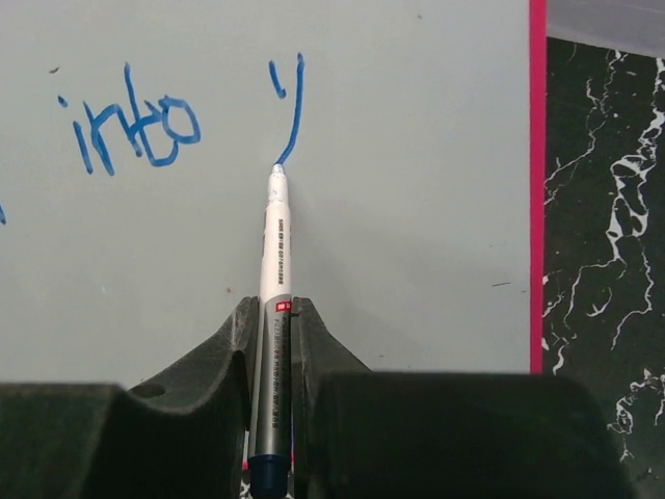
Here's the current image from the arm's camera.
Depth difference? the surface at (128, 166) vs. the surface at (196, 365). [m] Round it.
about 0.10 meters

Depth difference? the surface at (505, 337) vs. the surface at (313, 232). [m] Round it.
about 0.03 meters

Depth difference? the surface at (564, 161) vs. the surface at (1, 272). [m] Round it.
about 0.19 meters

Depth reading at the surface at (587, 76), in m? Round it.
about 0.43 meters

